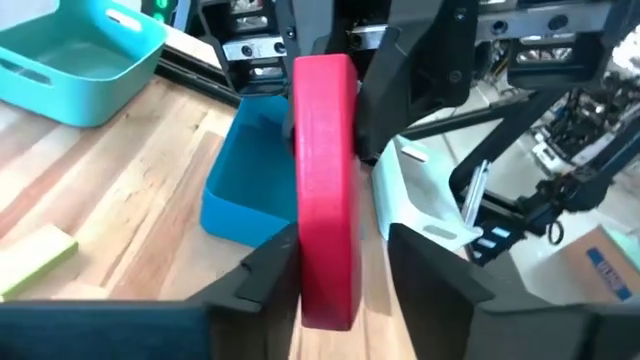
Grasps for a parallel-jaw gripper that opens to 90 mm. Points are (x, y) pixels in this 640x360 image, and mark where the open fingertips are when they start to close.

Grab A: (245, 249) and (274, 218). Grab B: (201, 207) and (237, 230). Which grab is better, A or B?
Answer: A

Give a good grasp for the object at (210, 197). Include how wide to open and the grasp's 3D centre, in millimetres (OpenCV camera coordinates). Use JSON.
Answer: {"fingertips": [[192, 228], [216, 190]], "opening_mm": 59, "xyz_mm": [-121, 26, 334]}

